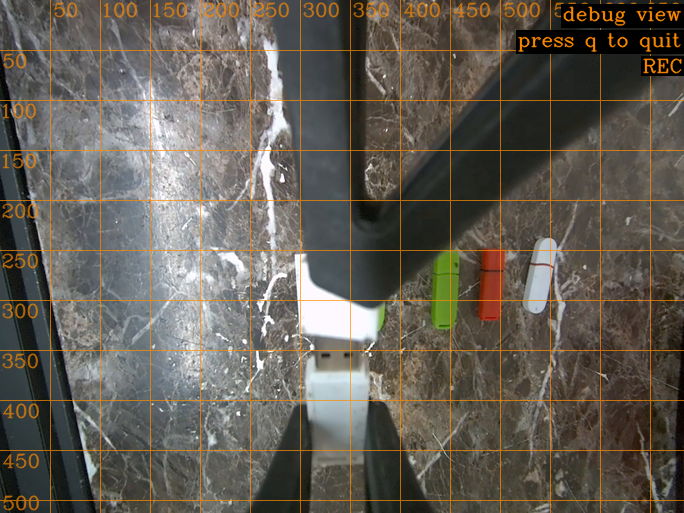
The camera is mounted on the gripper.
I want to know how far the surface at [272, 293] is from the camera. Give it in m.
Roughly 0.215 metres.
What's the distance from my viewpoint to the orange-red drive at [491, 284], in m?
The camera is 0.235 metres from the orange-red drive at [491, 284].
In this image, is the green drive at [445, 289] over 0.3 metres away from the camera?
No.
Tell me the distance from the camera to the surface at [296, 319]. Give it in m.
0.219 metres from the camera.
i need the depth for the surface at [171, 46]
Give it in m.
Roughly 0.188 metres.
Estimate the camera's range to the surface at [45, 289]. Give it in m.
About 0.192 metres.
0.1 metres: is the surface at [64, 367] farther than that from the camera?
Yes.
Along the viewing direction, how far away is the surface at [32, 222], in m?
Looks like 0.186 metres.
